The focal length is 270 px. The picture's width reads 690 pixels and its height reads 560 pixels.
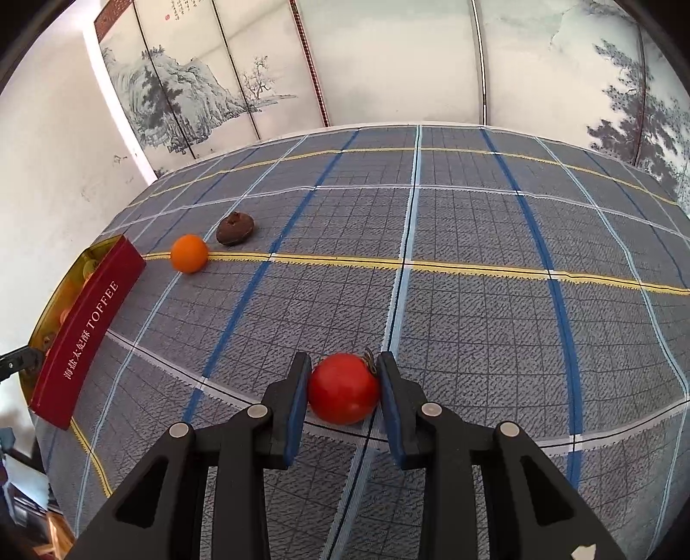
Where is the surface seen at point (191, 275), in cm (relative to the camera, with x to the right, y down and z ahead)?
(-14.1, -1.6, 21.9)

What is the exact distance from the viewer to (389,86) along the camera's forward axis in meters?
0.59

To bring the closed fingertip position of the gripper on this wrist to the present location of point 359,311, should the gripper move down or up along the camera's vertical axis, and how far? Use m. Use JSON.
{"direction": "up", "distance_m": 0.025}

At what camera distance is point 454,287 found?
0.498 ft

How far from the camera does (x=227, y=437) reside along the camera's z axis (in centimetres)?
6.1

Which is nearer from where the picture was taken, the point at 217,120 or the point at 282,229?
the point at 282,229

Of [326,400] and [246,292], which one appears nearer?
[326,400]

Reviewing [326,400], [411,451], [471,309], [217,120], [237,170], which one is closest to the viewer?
[411,451]

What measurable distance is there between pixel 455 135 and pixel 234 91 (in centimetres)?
108.9

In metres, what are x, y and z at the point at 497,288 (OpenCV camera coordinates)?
(0.096, -0.002, 0.144)

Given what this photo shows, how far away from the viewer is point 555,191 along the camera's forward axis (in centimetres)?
19.8

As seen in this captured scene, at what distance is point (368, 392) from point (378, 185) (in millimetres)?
212

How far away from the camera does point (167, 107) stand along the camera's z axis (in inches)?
37.51

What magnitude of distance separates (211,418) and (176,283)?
0.482 feet

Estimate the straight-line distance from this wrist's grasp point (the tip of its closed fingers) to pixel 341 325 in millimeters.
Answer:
29

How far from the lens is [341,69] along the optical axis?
0.58m

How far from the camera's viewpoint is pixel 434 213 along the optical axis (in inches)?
7.95

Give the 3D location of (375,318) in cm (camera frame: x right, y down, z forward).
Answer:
(1.9, 1.5, 15.0)

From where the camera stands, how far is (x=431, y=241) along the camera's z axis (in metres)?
0.18

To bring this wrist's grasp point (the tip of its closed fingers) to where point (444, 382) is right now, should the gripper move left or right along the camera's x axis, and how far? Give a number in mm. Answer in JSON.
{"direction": "right", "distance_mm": 49}

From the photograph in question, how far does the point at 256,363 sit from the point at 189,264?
0.402 feet

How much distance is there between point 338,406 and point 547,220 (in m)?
0.22

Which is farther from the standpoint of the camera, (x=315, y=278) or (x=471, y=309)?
(x=315, y=278)

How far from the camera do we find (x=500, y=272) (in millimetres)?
151

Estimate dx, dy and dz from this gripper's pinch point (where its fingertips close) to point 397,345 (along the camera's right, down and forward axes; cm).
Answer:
(2.8, -0.9, 0.7)

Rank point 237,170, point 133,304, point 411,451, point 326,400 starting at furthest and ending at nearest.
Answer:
point 237,170
point 133,304
point 326,400
point 411,451

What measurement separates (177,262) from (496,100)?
32.23 inches
